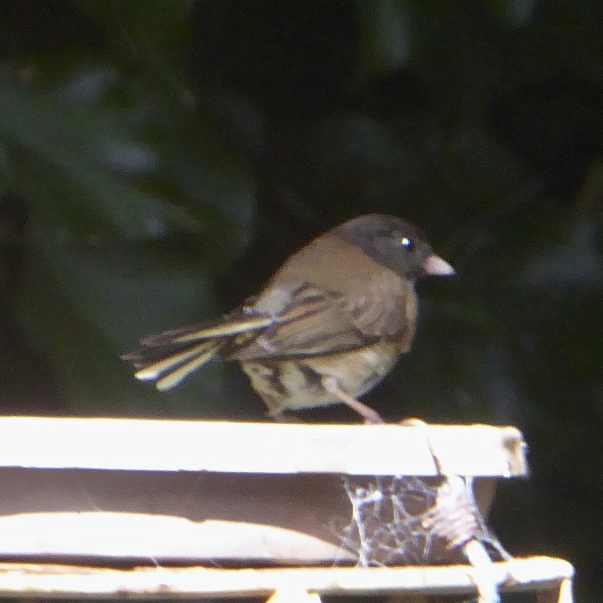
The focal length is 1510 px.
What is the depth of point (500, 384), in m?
0.724
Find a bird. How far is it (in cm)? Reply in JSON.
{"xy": [312, 322], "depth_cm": 66.4}
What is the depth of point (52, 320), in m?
0.686
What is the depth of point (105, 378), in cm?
68.9
